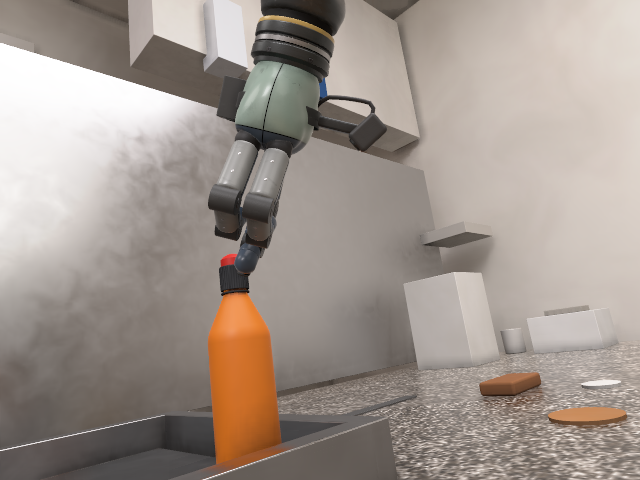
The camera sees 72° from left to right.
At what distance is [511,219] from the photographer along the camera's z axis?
207.0cm

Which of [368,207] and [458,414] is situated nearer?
[458,414]

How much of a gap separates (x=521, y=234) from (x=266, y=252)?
126.2 cm

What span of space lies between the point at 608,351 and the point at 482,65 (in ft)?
4.907

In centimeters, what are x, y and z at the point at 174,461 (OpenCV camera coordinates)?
(-19.1, 29.1, 58.0)

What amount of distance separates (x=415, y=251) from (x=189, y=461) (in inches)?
61.69

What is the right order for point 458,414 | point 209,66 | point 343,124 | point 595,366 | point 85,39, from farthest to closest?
point 85,39 > point 209,66 > point 595,366 > point 458,414 > point 343,124

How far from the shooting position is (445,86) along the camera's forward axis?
2373 mm

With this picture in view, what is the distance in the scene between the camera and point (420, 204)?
2.131 metres

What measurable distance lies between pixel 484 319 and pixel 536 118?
102.2 cm

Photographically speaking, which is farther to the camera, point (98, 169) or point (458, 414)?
point (98, 169)

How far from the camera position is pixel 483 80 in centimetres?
221.6

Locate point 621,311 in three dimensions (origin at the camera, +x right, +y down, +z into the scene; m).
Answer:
(1.182, 0.280, 1.732)

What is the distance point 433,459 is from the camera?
48.5cm

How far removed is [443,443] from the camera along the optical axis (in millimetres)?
546

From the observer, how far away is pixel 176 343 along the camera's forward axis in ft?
3.728

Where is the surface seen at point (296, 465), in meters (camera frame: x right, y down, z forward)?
(-0.019, 0.180, 0.353)

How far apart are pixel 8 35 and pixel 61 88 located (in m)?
1.322

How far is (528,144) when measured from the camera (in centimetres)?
203.5

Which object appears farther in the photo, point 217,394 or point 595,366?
point 595,366

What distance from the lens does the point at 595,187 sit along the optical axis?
182.5cm

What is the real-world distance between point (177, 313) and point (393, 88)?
1767 millimetres

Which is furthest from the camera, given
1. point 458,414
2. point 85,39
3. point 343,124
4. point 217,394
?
point 85,39
